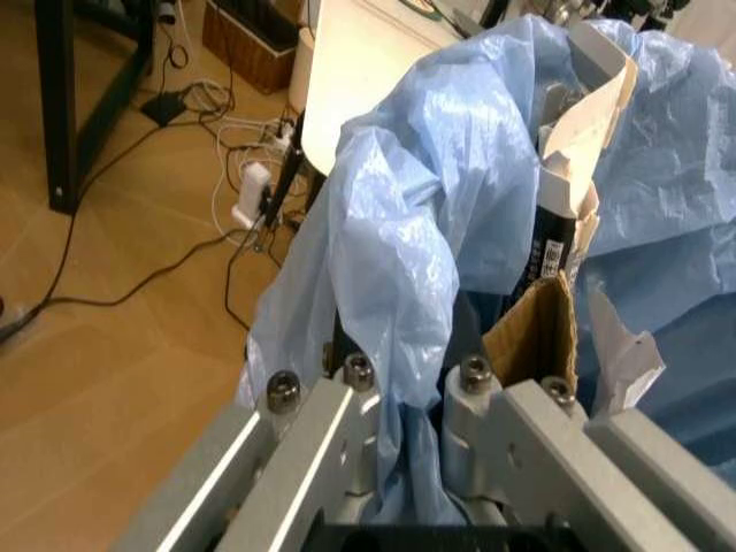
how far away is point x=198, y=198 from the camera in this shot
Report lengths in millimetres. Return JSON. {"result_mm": 1294}
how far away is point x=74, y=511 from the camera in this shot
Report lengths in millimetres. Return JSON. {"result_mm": 717}
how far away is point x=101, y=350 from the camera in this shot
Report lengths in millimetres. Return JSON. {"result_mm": 890}
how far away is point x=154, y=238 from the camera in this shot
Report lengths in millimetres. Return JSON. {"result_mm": 1126}
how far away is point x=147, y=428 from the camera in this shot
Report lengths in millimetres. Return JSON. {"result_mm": 849}
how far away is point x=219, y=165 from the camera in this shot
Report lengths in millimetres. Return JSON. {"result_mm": 1435}
